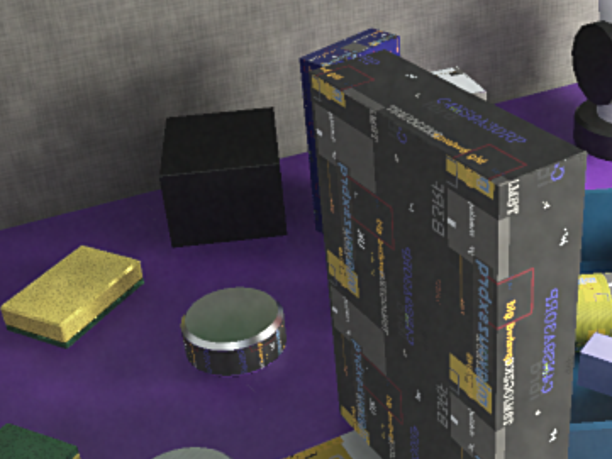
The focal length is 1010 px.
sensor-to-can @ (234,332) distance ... 0.81 meters
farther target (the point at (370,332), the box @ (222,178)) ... the box @ (222,178)
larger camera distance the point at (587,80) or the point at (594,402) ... the point at (587,80)
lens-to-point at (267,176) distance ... 0.97 meters
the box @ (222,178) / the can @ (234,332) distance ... 0.20 meters
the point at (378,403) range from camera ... 0.70 meters
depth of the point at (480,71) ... 1.21 meters
